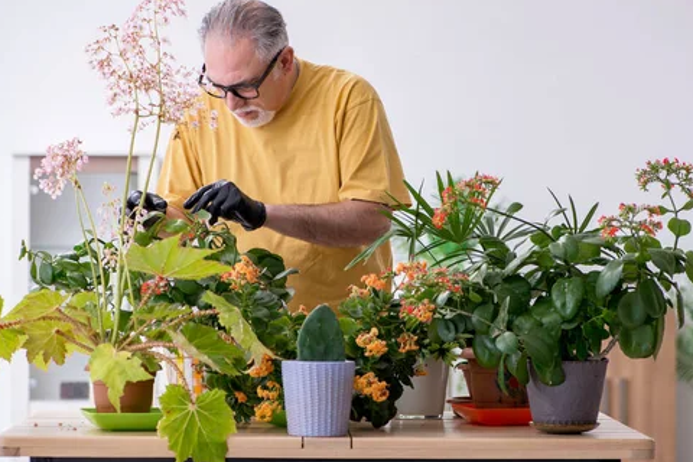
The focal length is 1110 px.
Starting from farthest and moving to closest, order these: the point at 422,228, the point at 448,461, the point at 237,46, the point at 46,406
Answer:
the point at 46,406, the point at 237,46, the point at 422,228, the point at 448,461

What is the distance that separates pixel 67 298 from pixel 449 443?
605mm

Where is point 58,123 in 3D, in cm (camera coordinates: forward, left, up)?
(597, 153, 57)

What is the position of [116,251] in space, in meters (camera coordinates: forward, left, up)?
(1.70, 0.35, -0.03)

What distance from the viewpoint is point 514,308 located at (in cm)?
161

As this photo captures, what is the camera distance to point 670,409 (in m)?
5.57

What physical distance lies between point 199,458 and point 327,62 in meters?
4.62

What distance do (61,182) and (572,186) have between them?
15.3ft

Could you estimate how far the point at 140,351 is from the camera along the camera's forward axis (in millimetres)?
1587

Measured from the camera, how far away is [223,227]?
187cm

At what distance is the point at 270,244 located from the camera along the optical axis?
96.7 inches

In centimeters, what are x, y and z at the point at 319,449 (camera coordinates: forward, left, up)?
(150, 4, -29)

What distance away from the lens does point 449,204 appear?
1.76m

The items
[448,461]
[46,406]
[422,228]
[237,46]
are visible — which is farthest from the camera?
[46,406]

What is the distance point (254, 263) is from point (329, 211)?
19.9 inches

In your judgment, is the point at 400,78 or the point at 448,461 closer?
the point at 448,461

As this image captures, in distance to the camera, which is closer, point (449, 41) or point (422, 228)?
point (422, 228)

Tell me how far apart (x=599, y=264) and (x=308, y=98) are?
1.02 metres

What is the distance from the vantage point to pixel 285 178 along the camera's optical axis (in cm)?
248

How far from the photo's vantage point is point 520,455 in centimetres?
151

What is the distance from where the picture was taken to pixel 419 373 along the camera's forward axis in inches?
67.6

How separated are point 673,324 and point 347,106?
3.73 m

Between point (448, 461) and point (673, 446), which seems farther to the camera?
point (673, 446)
